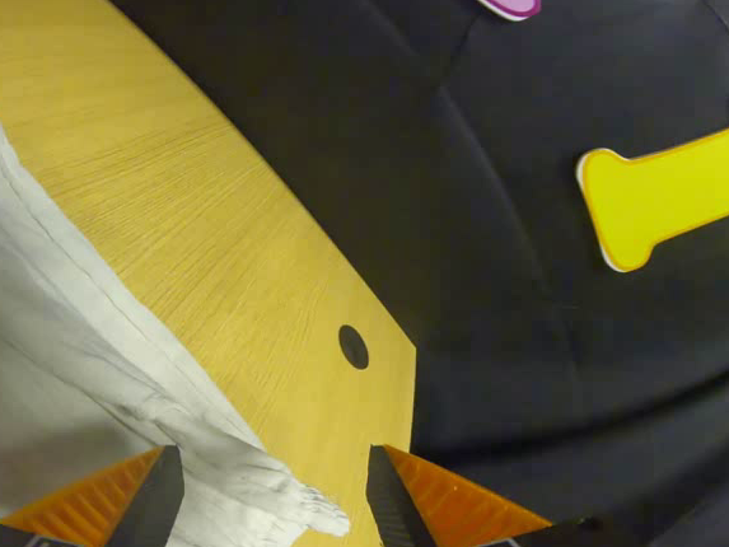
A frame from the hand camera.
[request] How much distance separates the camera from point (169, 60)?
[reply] 16.5 in
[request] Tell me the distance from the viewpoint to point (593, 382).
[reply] 20.8 in
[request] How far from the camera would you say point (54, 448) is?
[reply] 5.1 in
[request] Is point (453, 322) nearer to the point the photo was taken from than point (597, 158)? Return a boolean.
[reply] false
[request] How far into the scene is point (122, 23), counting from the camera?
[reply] 14.5 in
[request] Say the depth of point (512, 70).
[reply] 14.1 in
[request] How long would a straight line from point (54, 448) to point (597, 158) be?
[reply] 20.9 in
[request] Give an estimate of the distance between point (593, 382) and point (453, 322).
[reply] 9.9 in
